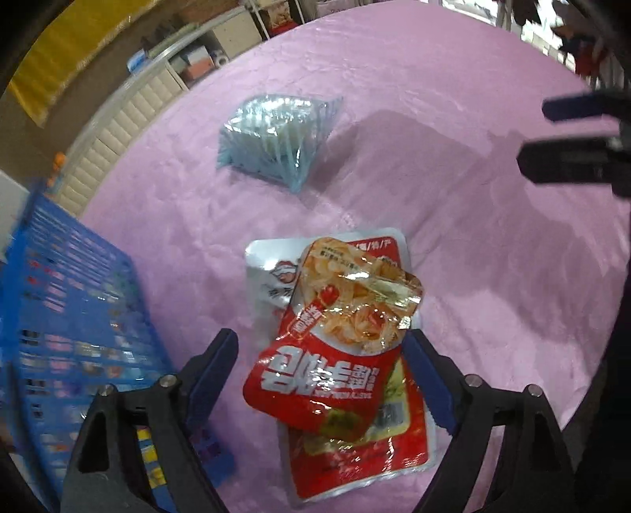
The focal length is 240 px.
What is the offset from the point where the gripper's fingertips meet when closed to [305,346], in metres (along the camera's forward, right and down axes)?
(-0.038, -0.005, -0.002)

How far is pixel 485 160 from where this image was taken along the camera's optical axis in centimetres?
12.1

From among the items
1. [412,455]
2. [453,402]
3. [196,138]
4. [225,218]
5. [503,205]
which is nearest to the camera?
[453,402]

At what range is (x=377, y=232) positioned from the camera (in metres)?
0.124

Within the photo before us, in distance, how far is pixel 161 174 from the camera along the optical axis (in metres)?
0.196

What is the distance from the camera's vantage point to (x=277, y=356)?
0.091 metres

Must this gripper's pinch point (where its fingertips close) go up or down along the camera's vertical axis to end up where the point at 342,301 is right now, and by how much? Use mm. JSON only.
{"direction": "up", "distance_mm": 19}

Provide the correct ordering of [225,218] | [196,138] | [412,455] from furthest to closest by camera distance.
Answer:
[196,138]
[225,218]
[412,455]

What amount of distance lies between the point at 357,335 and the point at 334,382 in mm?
22

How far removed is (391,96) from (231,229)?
162 mm

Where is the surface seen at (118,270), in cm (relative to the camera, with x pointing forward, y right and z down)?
(15.0, -16.7, 0.5)

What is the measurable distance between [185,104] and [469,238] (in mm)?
361

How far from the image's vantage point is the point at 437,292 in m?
0.109

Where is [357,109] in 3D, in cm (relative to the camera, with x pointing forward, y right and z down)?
(15.8, 3.0, -12.0)

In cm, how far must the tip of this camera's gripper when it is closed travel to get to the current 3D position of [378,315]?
4.2

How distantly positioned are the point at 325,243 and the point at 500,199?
0.111m

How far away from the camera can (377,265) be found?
0.108 m

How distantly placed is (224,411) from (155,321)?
85 millimetres

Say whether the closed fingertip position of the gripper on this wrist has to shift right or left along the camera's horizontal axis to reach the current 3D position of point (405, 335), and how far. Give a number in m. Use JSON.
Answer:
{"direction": "right", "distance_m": 0.039}

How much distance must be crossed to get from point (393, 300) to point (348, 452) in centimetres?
8.0

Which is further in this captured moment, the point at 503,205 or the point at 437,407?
the point at 503,205

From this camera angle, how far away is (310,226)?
13.5 cm

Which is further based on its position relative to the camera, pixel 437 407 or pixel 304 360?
pixel 304 360

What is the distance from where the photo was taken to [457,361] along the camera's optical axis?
9.6 cm

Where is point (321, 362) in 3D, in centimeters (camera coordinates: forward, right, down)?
(9.1, 0.1, 3.9)

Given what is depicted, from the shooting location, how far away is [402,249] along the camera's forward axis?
0.118 metres

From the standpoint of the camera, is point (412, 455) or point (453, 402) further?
point (412, 455)
